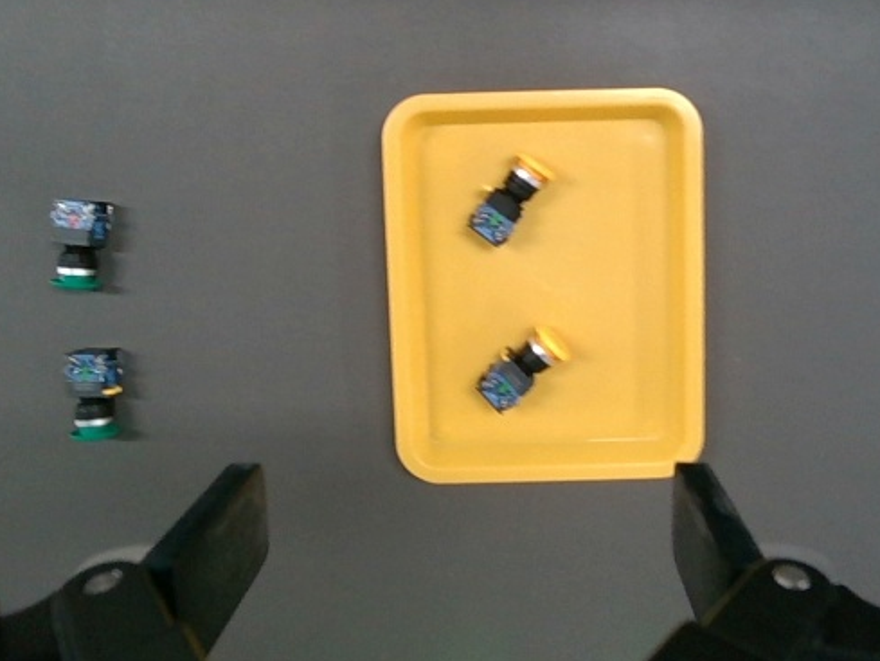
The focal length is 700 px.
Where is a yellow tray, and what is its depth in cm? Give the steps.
Pixel: (601, 258)
Opposite edges: (541, 93), (551, 480)
Span in pixels = √((551 - 541)² + (480 - 93)²) = 387 px
True span ≈ 33.3 cm
Depth = focal length · true span / span in pixels = 700 · 33.3 / 387 = 60.2 cm
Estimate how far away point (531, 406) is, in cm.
62.6
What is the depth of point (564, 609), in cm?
64.4
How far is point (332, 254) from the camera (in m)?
0.620
